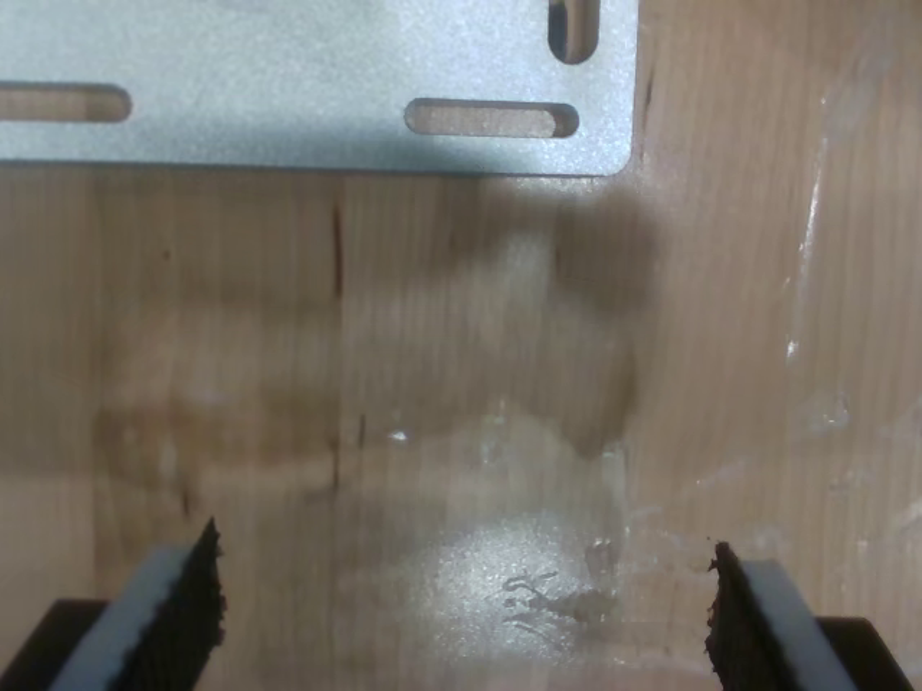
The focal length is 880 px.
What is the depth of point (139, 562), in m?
0.169
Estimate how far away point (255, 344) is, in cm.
16.5
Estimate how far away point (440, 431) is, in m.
0.174
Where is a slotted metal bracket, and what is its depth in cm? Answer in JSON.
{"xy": [235, 82], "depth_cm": 15.2}
